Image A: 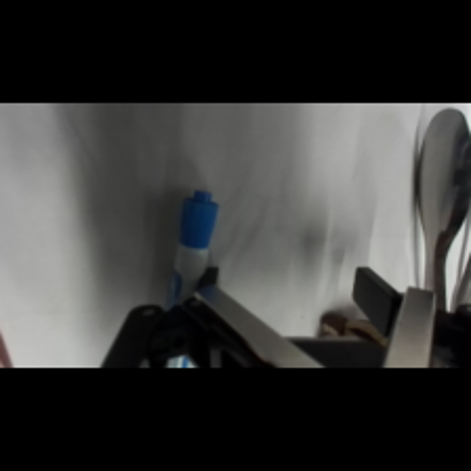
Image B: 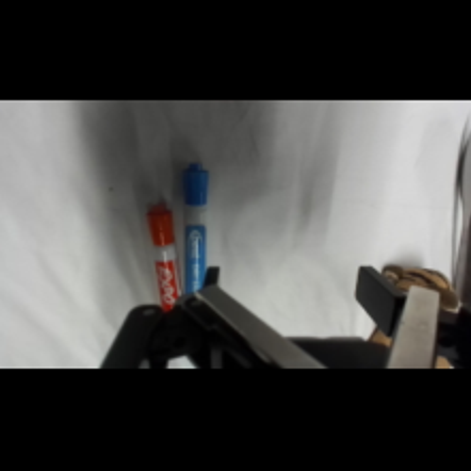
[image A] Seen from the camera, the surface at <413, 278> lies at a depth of 20.1 centimeters.
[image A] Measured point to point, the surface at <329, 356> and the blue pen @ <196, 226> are 7.9 centimeters apart.
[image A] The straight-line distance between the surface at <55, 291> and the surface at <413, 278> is 24.4 centimeters.
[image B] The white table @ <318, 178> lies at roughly 21.5 centimeters from the camera.
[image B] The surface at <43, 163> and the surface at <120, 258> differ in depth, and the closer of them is the surface at <43, 163>.
